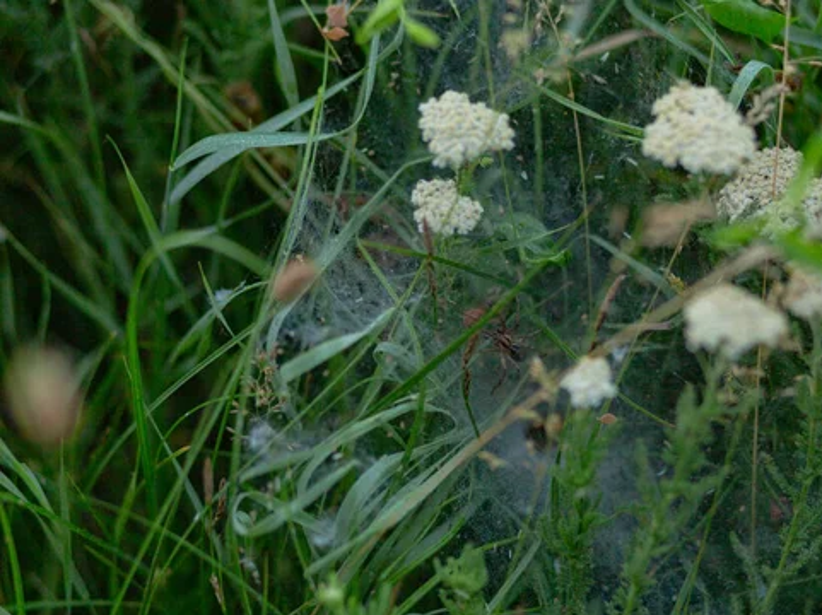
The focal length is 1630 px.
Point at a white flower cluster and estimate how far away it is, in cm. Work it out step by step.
Pixel: (698, 132)
Edges: (655, 118), (754, 149)
Size in the image = √((754 - 655)² + (149 - 118)²) = 104 px
Actual size ≈ 4.0 cm
Distance from the camera = focal length × actual size / size in the image = 1630 × 4.0 / 104 = 62.7 cm
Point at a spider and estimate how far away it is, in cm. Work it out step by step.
Pixel: (496, 340)
Edges: (486, 306), (498, 388)
Size in the image = √((498 - 486)² + (388 - 306)²) = 83 px
Actual size ≈ 4.3 cm
Distance from the camera = focal length × actual size / size in the image = 1630 × 4.3 / 83 = 84.4 cm
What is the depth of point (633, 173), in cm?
89.2
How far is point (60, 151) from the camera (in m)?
1.029
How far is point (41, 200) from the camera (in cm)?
104.0
